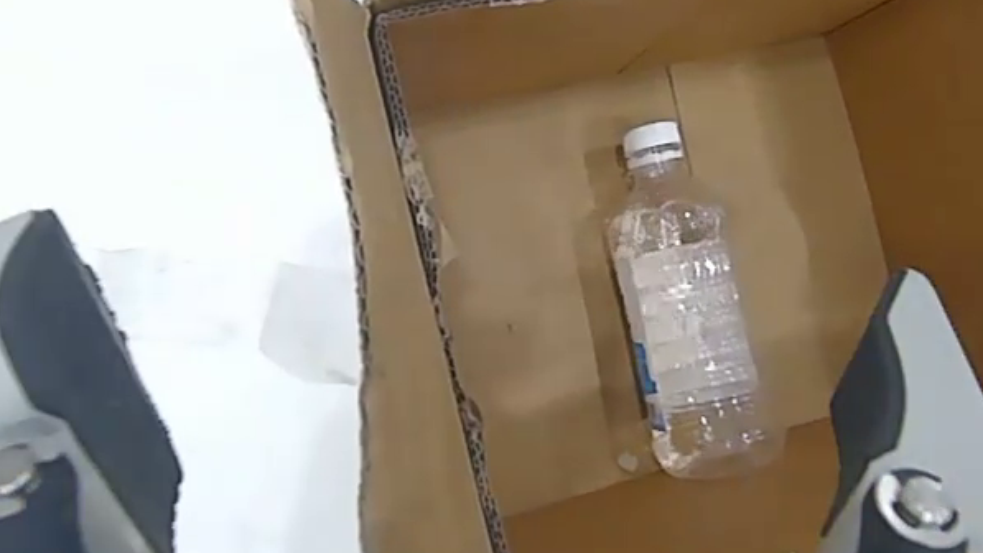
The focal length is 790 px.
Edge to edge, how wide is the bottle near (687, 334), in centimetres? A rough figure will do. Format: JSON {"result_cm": 6}
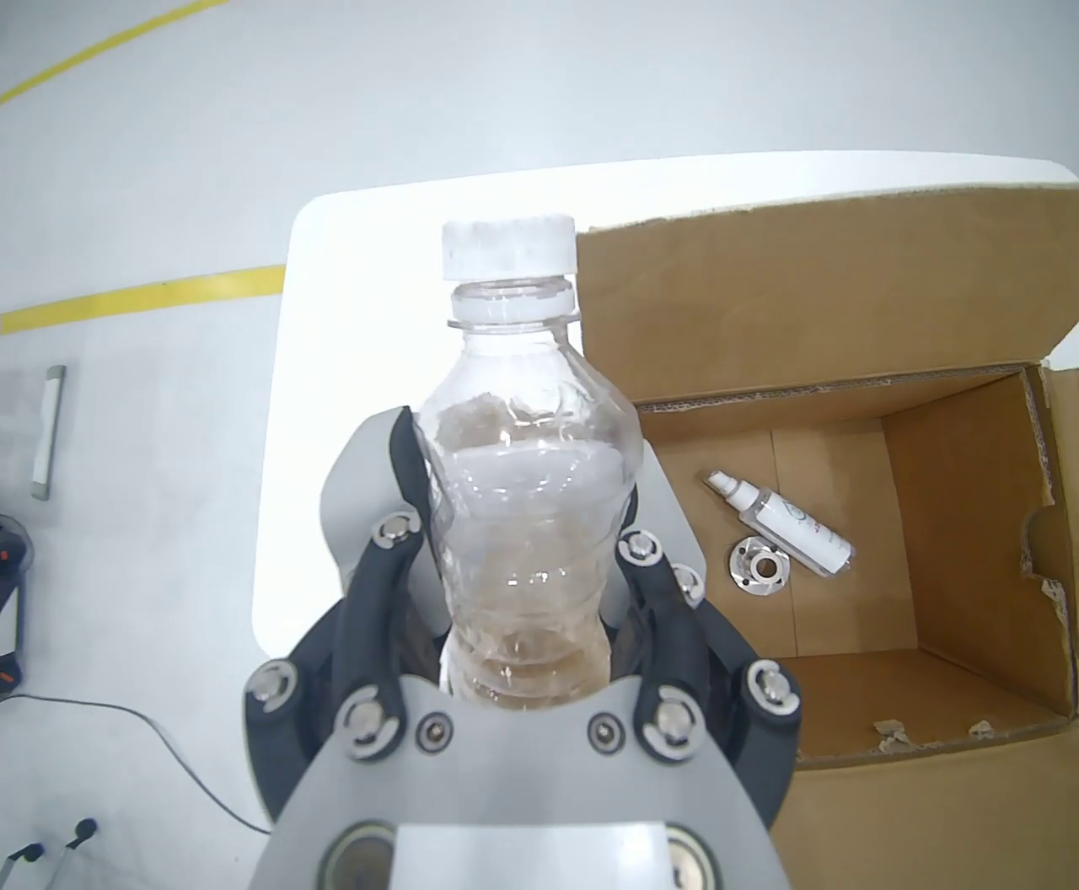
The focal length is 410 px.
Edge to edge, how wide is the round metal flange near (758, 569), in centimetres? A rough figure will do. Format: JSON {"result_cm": 6}
